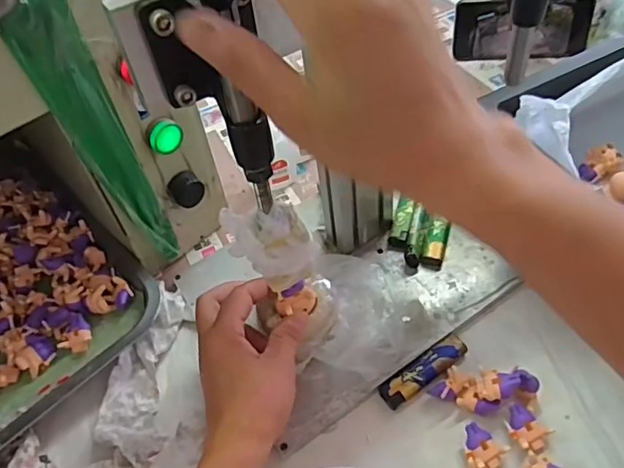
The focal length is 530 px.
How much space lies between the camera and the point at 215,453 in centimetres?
33.0

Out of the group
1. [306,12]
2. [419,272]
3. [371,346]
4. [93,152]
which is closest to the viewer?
[306,12]

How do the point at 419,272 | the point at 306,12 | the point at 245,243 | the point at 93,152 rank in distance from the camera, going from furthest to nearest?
the point at 419,272
the point at 93,152
the point at 245,243
the point at 306,12

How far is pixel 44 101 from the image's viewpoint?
35.4 centimetres

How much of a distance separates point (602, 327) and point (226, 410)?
0.736 feet

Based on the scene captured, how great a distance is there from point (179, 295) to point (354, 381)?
18.3 centimetres

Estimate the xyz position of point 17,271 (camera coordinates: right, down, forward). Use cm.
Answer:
(-27.4, 3.5, 49.5)

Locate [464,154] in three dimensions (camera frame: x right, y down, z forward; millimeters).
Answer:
(58, -31, 202)

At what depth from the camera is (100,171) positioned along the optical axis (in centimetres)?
40.1

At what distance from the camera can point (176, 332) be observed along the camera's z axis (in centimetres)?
48.1

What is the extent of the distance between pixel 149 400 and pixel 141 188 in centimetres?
17.6

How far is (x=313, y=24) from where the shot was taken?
0.607ft

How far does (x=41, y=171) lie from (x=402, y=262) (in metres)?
0.413

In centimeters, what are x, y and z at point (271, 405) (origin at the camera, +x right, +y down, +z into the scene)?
(-2.6, 11.0, 34.8)

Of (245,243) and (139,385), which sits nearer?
(245,243)

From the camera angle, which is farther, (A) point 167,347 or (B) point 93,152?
(A) point 167,347

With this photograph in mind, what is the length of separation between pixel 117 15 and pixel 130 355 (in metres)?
0.315

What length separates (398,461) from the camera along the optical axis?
399mm

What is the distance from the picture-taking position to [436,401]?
0.421 m

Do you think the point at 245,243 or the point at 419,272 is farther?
the point at 419,272

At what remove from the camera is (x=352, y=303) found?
46.6 cm

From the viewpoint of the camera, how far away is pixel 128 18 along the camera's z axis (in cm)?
24.4

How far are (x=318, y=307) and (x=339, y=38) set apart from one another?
272mm
